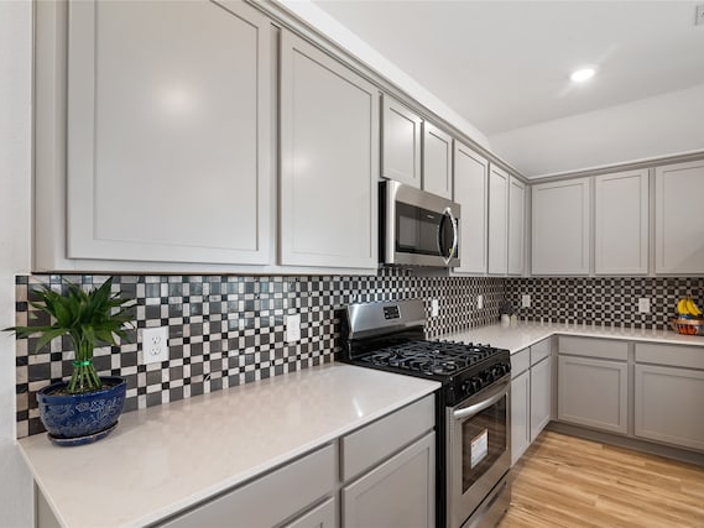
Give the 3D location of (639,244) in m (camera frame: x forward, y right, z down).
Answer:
(3.17, 2.49, -0.17)

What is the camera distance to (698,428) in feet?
8.70

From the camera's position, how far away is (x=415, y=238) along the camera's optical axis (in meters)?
2.02

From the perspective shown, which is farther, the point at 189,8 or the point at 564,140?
the point at 564,140

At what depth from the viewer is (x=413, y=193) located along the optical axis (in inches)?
78.7

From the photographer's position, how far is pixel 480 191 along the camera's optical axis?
284cm

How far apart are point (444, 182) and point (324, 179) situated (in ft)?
3.56

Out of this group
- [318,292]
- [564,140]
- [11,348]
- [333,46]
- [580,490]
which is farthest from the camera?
[564,140]

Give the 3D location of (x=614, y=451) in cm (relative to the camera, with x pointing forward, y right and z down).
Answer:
(292, 209, 150)

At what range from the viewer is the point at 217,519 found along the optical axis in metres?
0.87

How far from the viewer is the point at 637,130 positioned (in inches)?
112

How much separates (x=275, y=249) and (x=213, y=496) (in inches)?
30.6

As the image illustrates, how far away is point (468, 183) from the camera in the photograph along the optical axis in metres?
2.66

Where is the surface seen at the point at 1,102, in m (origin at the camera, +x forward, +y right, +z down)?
(1.08, -0.95, -0.44)

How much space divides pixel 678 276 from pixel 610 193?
34.6 inches

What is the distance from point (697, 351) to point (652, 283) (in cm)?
83

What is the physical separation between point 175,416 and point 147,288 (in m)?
0.44

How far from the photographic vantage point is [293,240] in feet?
4.71

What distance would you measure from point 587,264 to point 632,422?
1366mm

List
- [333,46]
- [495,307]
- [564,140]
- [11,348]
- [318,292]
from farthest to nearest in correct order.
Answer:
[495,307], [564,140], [318,292], [333,46], [11,348]

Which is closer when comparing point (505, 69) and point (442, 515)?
point (442, 515)

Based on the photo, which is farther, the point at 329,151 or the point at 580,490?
the point at 580,490

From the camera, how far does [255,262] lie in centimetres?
131
